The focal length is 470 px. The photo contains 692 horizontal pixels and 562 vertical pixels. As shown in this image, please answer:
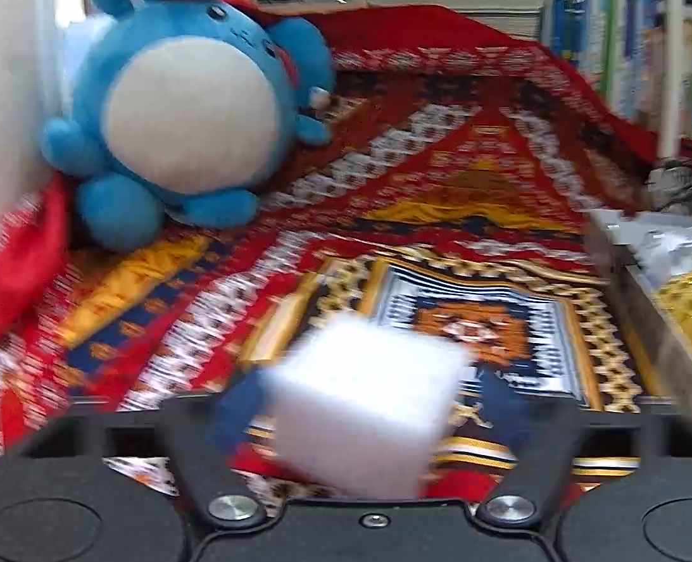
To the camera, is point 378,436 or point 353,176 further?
point 353,176

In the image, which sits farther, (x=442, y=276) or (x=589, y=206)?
(x=589, y=206)

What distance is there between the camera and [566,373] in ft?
0.72

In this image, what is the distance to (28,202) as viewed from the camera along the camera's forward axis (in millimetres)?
292

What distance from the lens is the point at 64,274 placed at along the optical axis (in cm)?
31.5

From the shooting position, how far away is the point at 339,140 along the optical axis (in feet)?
1.54

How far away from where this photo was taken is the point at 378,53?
1.348 ft

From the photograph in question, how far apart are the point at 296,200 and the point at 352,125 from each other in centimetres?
9.6

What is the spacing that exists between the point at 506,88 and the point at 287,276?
287 mm

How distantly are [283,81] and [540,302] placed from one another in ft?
0.94

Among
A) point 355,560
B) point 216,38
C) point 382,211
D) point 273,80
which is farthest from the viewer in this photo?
point 382,211

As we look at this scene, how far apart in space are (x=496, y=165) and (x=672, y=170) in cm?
20.3

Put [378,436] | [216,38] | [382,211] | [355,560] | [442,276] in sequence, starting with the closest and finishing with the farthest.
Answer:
[355,560]
[378,436]
[442,276]
[216,38]
[382,211]

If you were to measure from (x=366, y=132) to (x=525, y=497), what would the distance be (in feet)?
1.45

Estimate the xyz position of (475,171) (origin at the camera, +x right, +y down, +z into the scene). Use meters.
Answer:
(0.126, -0.107, 0.440)

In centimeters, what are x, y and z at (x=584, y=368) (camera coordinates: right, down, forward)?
(12.4, 4.7, 22.2)

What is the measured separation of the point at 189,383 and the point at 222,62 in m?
0.25

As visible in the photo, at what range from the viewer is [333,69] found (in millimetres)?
419

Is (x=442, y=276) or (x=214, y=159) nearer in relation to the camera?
(x=442, y=276)

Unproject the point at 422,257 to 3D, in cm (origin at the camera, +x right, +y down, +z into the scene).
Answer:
(5.3, -1.6, 32.6)

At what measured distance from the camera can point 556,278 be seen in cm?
30.9

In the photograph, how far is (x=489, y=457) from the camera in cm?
17.9

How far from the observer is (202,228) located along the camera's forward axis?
400 mm
